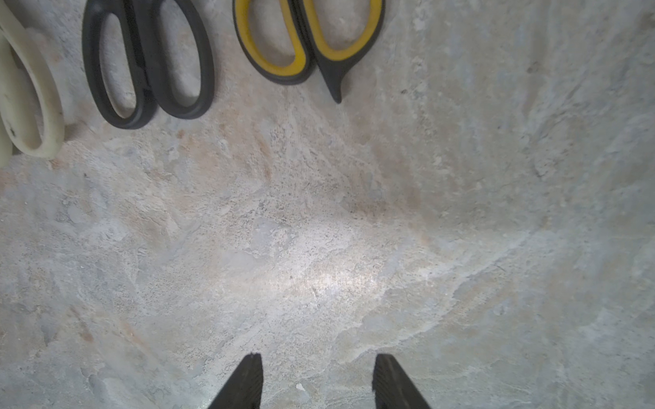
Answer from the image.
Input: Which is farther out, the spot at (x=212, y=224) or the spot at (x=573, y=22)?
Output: the spot at (x=212, y=224)
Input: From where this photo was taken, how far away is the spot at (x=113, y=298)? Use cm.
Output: 18.4 cm
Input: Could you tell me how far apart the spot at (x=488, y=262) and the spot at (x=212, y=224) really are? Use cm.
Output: 16.2 cm
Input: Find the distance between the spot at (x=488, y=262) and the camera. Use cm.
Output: 14.7 cm
